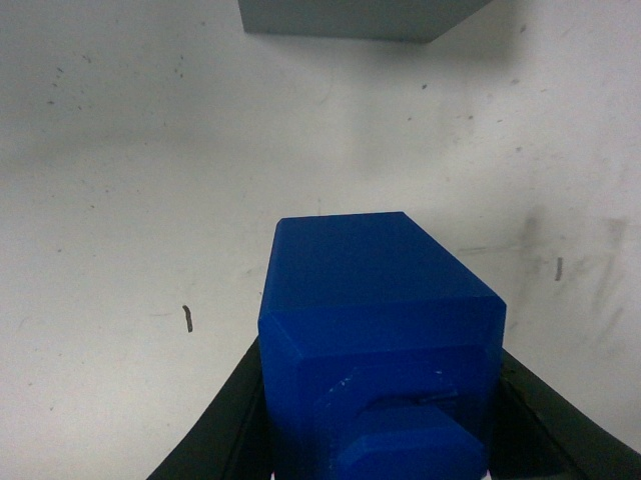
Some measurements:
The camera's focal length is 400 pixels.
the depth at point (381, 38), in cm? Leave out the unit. 18.6
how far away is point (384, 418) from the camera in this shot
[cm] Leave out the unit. 6.6
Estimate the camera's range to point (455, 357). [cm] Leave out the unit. 7.1
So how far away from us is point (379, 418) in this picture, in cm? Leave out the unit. 6.6
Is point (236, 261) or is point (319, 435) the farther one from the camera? point (236, 261)
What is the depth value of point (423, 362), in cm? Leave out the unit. 7.0
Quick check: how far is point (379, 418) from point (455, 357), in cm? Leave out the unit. 1.7
